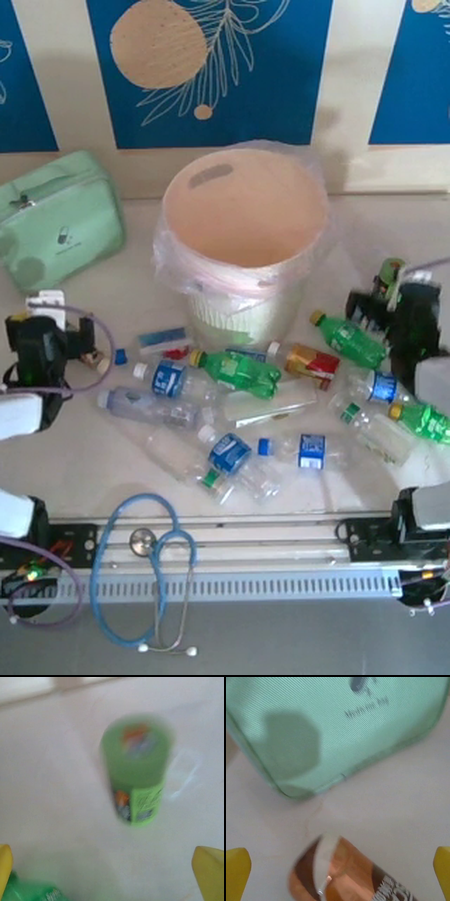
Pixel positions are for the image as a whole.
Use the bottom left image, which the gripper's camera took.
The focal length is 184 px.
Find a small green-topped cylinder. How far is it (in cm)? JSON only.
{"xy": [136, 770], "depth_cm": 12.5}
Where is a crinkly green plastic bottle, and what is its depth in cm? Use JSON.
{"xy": [29, 893], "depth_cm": 14.0}
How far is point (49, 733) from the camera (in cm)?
30.8
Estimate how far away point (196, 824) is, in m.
0.192
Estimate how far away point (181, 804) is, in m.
0.207
